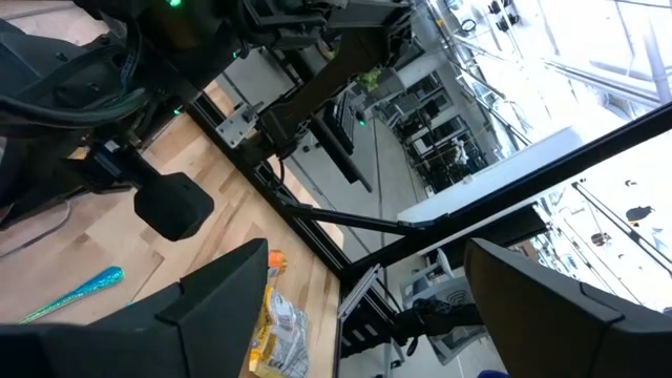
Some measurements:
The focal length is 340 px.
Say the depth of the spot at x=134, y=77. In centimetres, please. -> 20.6
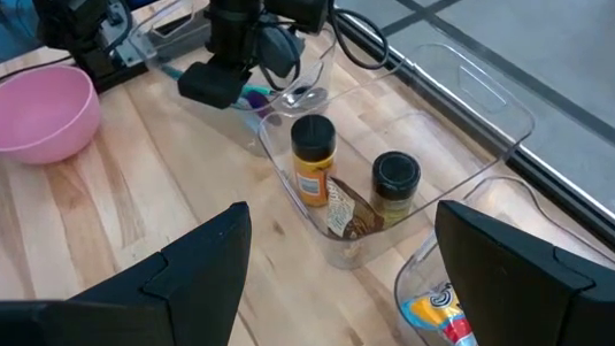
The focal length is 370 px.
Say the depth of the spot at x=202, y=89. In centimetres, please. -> 41.8
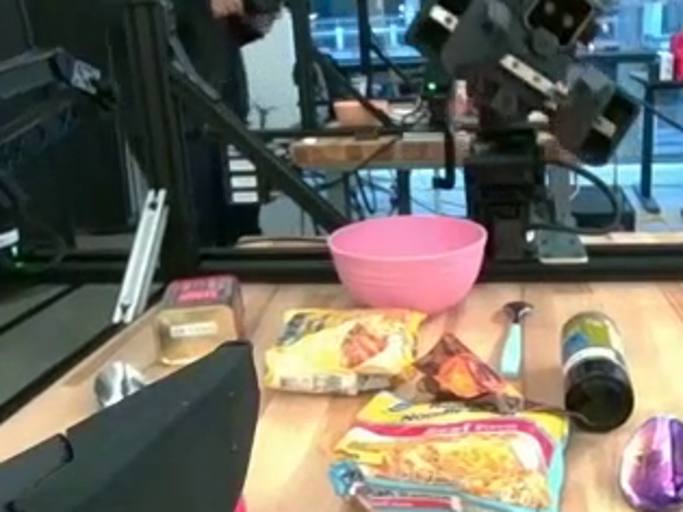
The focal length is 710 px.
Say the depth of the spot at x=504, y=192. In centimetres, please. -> 71.4
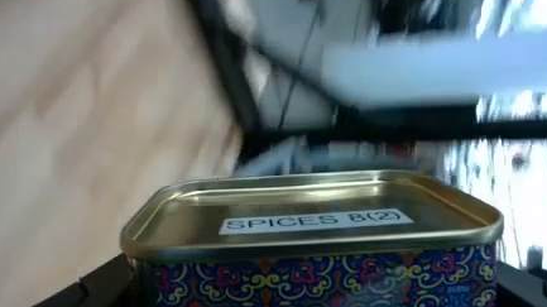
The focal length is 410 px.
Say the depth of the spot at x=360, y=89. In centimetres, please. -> 453.5
